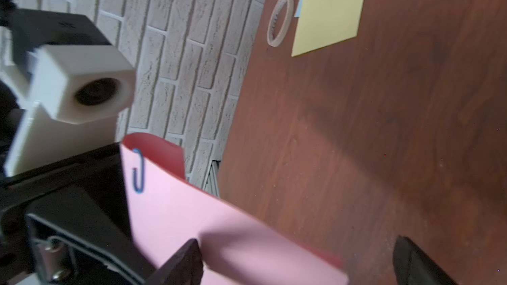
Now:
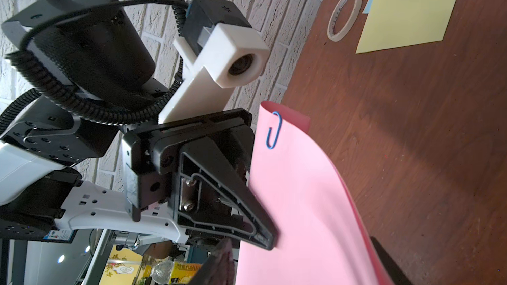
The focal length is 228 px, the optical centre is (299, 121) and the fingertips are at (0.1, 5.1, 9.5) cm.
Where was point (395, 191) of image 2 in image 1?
[329, 188]
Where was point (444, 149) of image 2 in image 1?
[364, 140]
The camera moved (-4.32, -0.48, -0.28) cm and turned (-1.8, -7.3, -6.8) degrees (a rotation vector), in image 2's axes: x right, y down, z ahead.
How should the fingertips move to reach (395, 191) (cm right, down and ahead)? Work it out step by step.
Same point in image 1: (329, 188)
Lens distortion: small
With the camera's turn undone = (329, 188) rotated by (1.8, 7.3, 6.8) degrees = (351, 187)
Shift in x = 351 - 395 = -44 px
Pixels from centre = 351 - 299 = 52 px
Depth = (focal length * move right - pixels from centre * move ahead) / shift = (228 * (-4.32) - 52 * (-0.28)) / (-44) = (-984.96 - (-14.56)) / (-44) = -970.4 / (-44) = 22.1 cm
Right of the camera: about 9.3 cm
Down from the camera: about 6.3 cm
Offset = (right, down, depth) - fingertips = (9.3, 6.3, 22.1) - (0.1, 5.1, 9.5) = (9.2, 1.2, 12.6) cm
Would the fingertips close on that exact spot? no
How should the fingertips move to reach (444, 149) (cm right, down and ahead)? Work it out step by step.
Same point in image 1: (364, 140)
Lens distortion: small
With the camera's turn undone = (364, 140) rotated by (1.8, 7.3, 6.8) degrees = (394, 143)
Shift in x = 394 - 444 = -50 px
Pixels from centre = 394 - 299 = 95 px
Depth = (focal length * move right - pixels from centre * move ahead) / shift = (228 * (-4.32) - 95 * (-0.28)) / (-50) = (-984.96 - (-26.6)) / (-50) = -958.36 / (-50) = 19.2 cm
Right of the camera: about 12.3 cm
Down from the camera: about 2.2 cm
Offset = (right, down, depth) - fingertips = (12.3, 2.2, 19.2) - (0.1, 5.1, 9.5) = (12.2, -2.9, 9.7) cm
Would the fingertips close on that exact spot? no
